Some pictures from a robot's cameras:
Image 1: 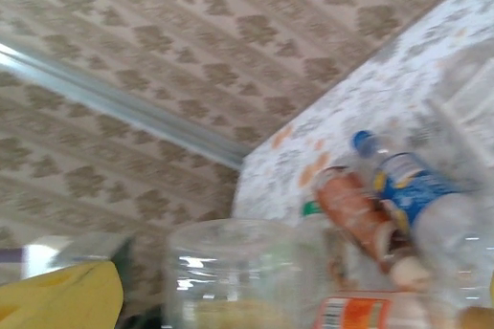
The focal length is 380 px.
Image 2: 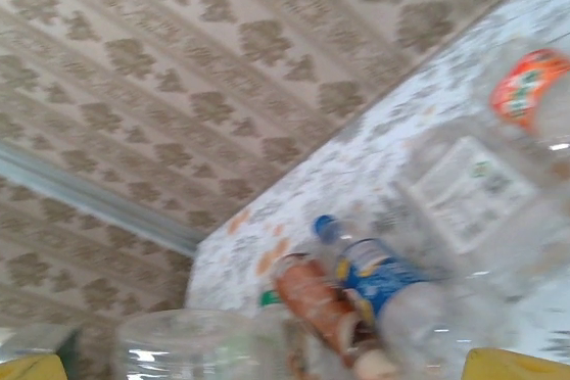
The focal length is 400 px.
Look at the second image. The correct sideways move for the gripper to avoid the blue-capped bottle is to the left.
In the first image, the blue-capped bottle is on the right.
